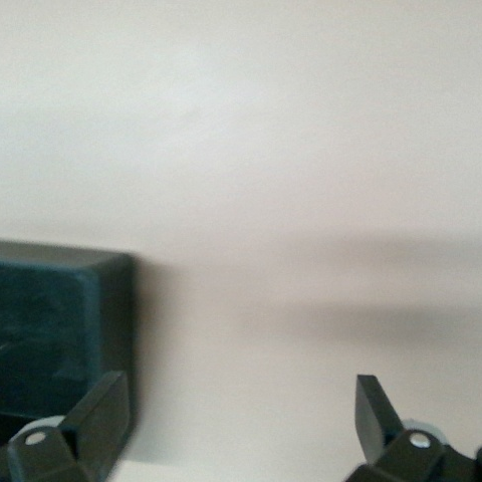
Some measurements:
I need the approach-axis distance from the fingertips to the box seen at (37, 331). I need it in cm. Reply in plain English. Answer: Ignoring sideways offset, the box seen at (37, 331) is ahead of the fingertips along the gripper's axis by 24.9 cm.
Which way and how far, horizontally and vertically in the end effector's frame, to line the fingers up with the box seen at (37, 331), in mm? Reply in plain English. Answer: The sideways and vertical offset from the gripper's axis to the box seen at (37, 331) is 240 mm left and 66 mm down.
